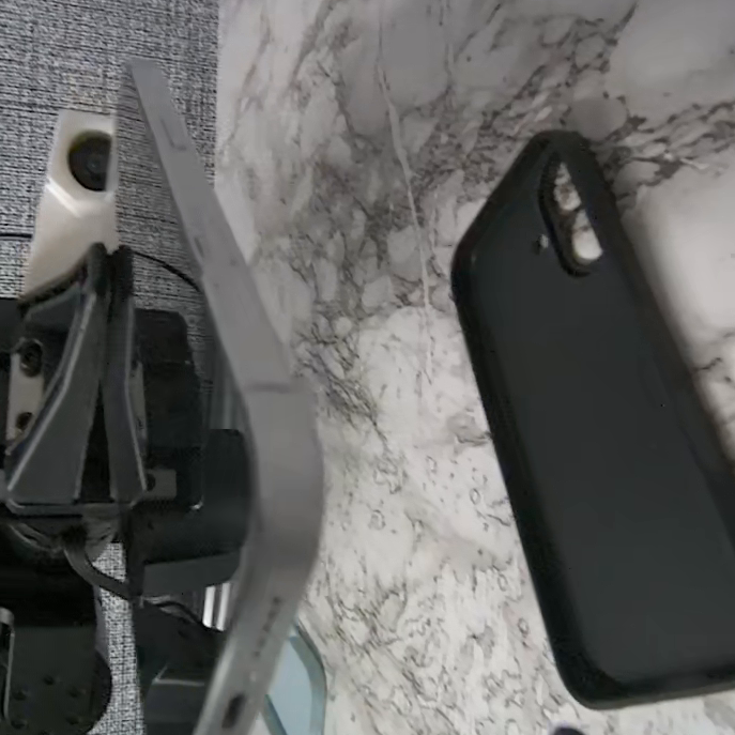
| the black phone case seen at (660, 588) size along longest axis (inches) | 6.0 |
